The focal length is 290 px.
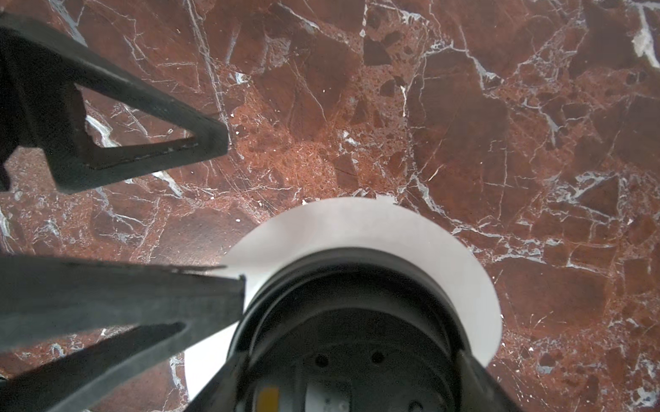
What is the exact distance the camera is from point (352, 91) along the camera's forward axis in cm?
27.1

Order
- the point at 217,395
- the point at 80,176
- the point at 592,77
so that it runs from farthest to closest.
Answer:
1. the point at 592,77
2. the point at 80,176
3. the point at 217,395

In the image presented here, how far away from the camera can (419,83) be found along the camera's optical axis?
269 mm

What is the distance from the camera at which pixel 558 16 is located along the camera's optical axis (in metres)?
0.262

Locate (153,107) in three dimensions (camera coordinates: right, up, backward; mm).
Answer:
(-77, 41, -131)

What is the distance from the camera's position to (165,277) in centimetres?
7.2

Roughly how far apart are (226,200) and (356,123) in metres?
0.142

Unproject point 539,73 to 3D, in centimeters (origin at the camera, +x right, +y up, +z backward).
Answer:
(20.7, 12.1, -26.6)

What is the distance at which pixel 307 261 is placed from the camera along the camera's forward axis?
0.100m

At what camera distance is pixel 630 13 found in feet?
0.853

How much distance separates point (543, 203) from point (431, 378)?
271 millimetres

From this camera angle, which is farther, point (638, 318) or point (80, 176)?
point (638, 318)

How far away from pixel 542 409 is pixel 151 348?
1.245 ft

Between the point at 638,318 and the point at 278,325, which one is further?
the point at 638,318

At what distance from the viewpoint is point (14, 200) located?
0.284 meters

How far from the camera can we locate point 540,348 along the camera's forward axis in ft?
0.932

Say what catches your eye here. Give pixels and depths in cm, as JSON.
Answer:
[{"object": "black lid", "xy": [348, 306], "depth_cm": 8.5}, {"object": "marble table", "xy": [524, 99], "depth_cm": 26.8}, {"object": "translucent whitish round paper disc", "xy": [374, 227], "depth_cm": 10.5}]

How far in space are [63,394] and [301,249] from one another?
69 millimetres
